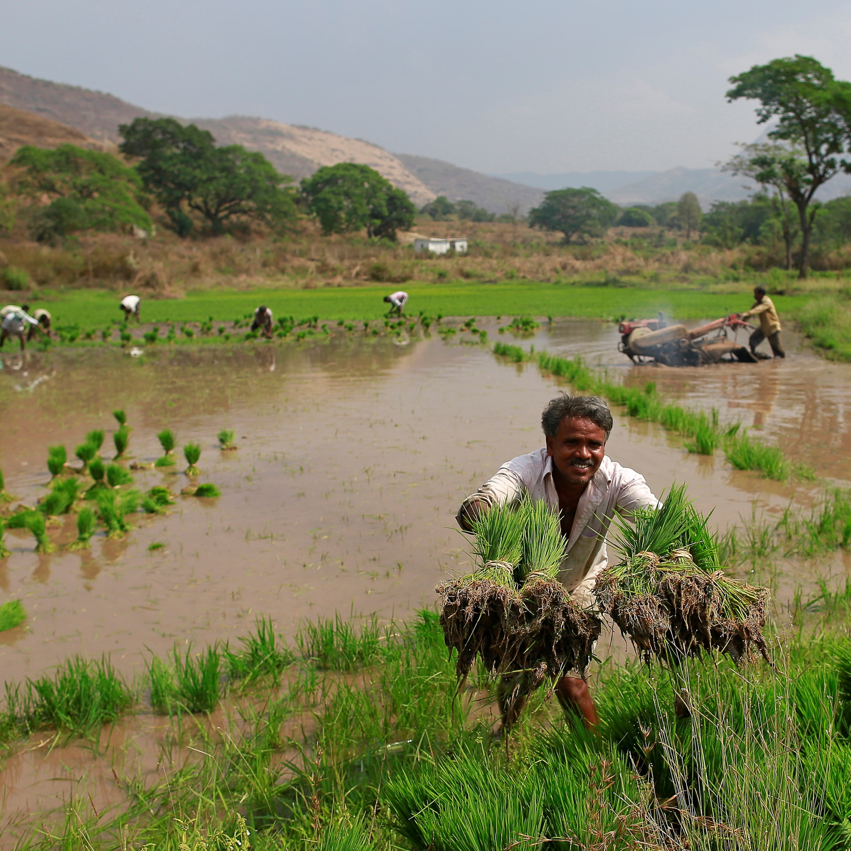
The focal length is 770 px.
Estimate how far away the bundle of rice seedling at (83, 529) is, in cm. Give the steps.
Edges: (89, 508), (75, 549)
Real size ≈ 33.6 cm
Apparent size = √((89 − 75)² + (549 − 508)²) = 43 px
Distance = focal length × real size ÷ apparent size = 770 × 33.6 ÷ 43 = 601.7 cm
